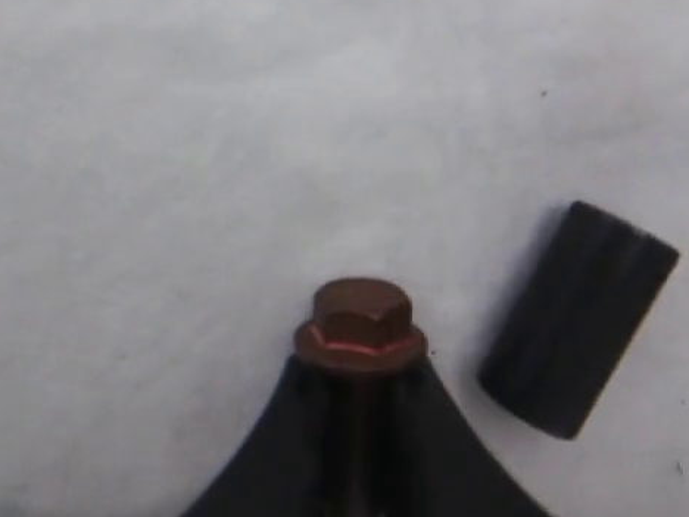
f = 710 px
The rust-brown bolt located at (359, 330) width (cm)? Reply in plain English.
The physical width of the rust-brown bolt located at (359, 330) comes out to 1.9 cm.
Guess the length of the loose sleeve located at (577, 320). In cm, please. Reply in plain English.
End to end, the loose sleeve located at (577, 320) spans about 3.5 cm.
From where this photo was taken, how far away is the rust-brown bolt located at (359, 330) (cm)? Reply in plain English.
In camera coordinates, the rust-brown bolt located at (359, 330) has a depth of 10.7 cm.
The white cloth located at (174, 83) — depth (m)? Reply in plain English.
Relative to the camera, the white cloth located at (174, 83) sits at a depth of 0.109 m.
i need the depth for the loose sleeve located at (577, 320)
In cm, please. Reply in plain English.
The loose sleeve located at (577, 320) is at a depth of 11.1 cm.
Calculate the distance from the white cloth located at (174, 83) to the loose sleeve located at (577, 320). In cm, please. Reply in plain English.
Taking depth into account, the white cloth located at (174, 83) and the loose sleeve located at (577, 320) are 7.2 cm apart.
